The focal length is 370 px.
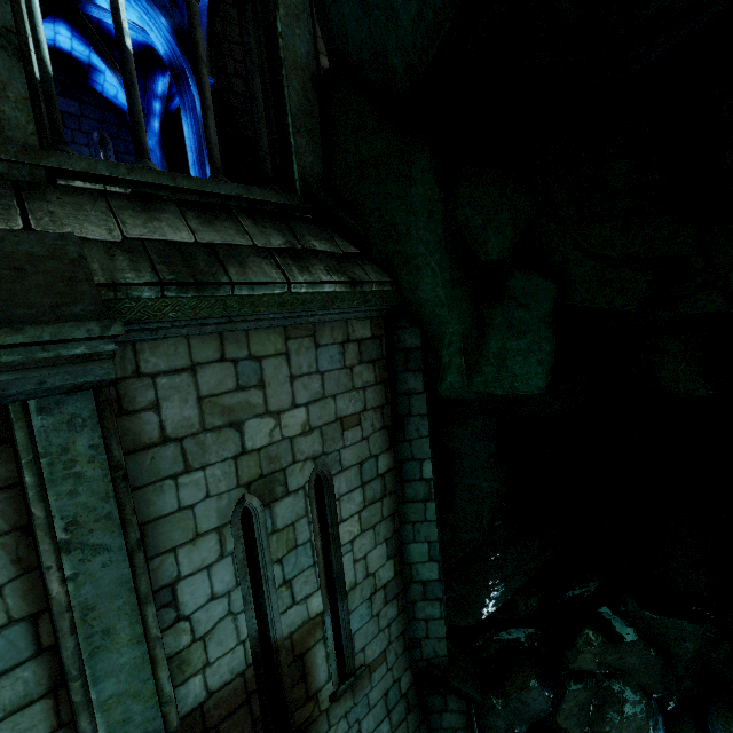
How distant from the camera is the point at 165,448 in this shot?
3.36 metres

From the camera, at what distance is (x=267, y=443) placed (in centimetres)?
406

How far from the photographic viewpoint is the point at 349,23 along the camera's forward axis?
14.2ft

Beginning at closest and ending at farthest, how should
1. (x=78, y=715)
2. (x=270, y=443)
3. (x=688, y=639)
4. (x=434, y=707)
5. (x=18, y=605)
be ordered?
(x=78, y=715) → (x=18, y=605) → (x=270, y=443) → (x=434, y=707) → (x=688, y=639)

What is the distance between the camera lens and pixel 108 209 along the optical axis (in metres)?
3.35

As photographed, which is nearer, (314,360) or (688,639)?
(314,360)

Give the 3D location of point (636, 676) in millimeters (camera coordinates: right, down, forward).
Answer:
(8021, 9213, 10898)

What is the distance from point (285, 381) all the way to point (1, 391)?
2394 millimetres

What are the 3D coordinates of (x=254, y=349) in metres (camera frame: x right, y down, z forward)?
(-1.20, -0.18, 3.93)

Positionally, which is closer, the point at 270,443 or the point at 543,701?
the point at 270,443

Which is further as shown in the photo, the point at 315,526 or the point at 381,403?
the point at 381,403

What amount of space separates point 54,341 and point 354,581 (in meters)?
4.52

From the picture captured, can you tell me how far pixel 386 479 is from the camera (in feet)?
17.8

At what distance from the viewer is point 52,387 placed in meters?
2.32

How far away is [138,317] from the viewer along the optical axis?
301 cm

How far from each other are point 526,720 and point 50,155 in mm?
17032

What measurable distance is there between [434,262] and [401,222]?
67 centimetres

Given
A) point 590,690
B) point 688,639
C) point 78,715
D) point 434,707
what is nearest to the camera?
point 78,715

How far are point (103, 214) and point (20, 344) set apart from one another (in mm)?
1800

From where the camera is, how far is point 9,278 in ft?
8.12

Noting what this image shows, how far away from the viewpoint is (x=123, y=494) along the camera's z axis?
2641 mm

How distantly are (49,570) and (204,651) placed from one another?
6.62ft

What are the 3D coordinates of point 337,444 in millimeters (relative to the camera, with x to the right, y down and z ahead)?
(-378, 1016, 4746)
